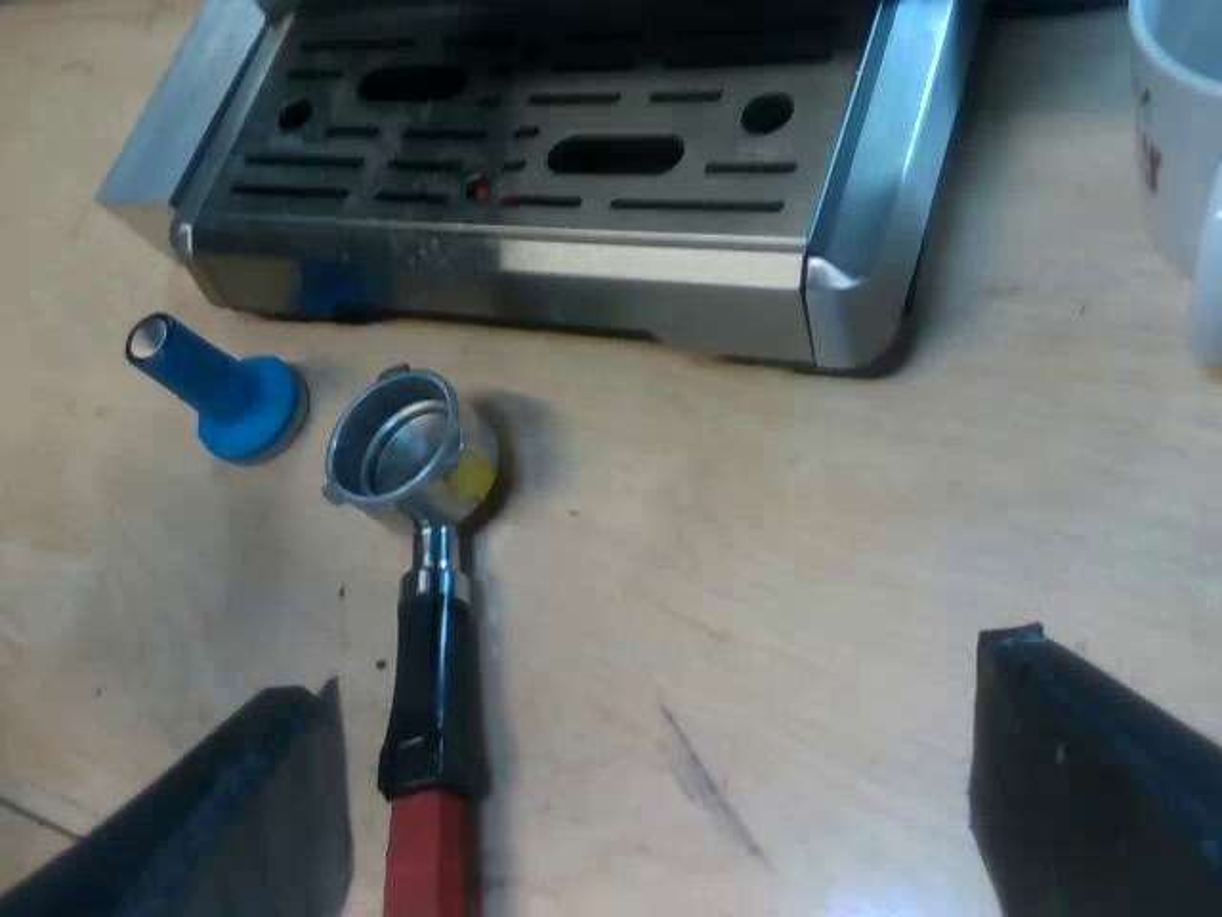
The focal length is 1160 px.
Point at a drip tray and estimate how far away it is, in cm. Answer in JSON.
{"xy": [554, 182], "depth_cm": 43.7}
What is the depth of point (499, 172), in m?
0.451
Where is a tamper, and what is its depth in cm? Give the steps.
Position in the image: (220, 392)
Endpoints: (128, 360), (300, 428)
Size in the image = √((300 − 128)² + (428 − 360)²) = 185 px
Actual size ≈ 7.4 cm
Distance = focal length × actual size ÷ size in the image = 1160 × 7.4 ÷ 185 = 46.4 cm
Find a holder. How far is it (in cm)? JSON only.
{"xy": [430, 650], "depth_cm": 41.1}
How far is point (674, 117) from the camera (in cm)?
42.8
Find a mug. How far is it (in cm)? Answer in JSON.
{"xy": [1184, 134], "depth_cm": 32.8}
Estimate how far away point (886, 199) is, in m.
0.383
